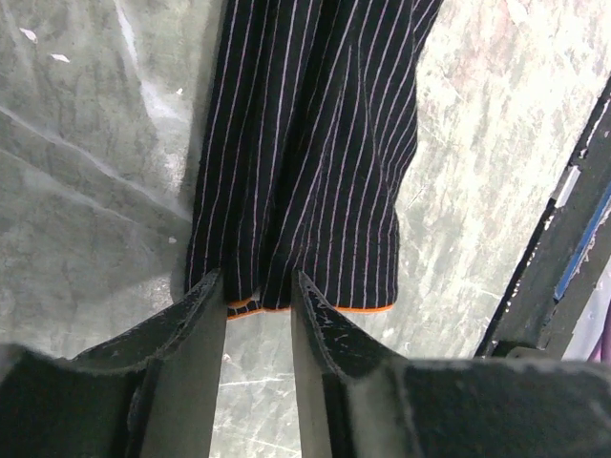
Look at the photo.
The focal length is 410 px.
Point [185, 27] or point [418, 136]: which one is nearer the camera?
point [185, 27]
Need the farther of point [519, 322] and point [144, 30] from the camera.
point [519, 322]
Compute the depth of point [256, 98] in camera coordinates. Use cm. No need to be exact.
14
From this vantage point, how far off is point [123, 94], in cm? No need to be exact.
12
